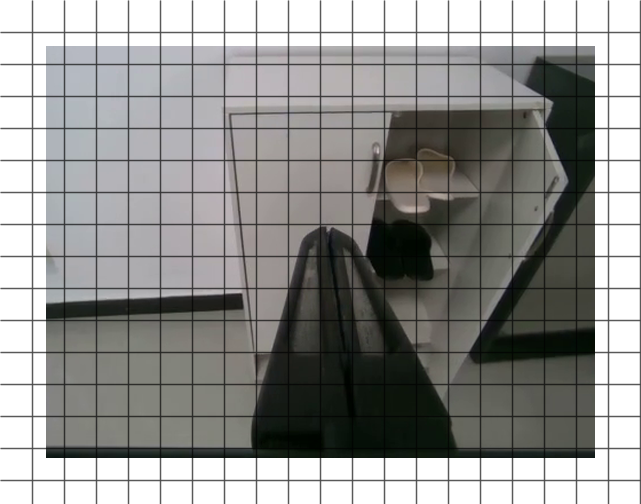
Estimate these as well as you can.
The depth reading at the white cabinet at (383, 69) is 0.660 m.
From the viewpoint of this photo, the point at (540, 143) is 0.602 m away.
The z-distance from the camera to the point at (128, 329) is 1.088 m.
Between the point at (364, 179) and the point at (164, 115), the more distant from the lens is the point at (164, 115).
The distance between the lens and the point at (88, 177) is 0.818 m.
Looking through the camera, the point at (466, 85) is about 0.616 m away.
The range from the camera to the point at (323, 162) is 0.580 m.
